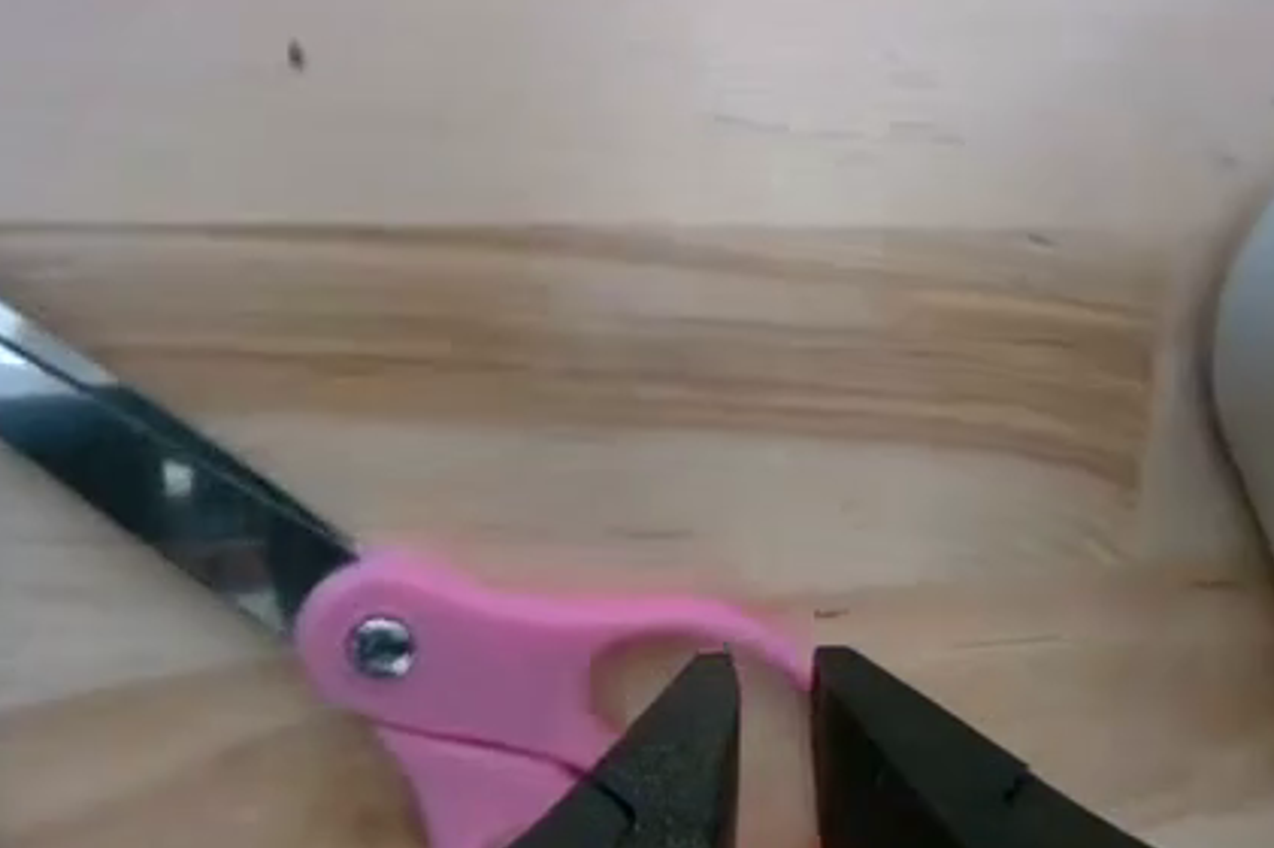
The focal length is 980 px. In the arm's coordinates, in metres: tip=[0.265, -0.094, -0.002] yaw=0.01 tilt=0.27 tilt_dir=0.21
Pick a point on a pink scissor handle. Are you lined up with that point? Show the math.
Pink scissor handle: pixel (500, 658)
Spot straight below the gripper: (757, 665)
Offset right in the picture ≈ -0.029 m
Offset up in the picture ≈ 0.005 m
Picture right, in the arm's axes = (cos(yaw), sin(yaw)) = (cos(0.01), sin(0.01)) = (1.000, 0.010)
Picture up, in the arm's axes = (-sin(yaw), cos(yaw)) = (-0.010, 1.000)
Move = offset right * picture right + offset up * picture up = -0.029 * (1.000, 0.010) + 0.005 * (-0.010, 1.000) = (-0.029, 0.005) m
Goal = tip + move = (0.265, -0.094) + (-0.029, 0.005) = (0.236, -0.089) m
Distance to move = sqrt((-0.029)^2 + 0.005^2) = 0.029 m
Lined up (within 0.02 m)? 0.029 >= 0.02, so no
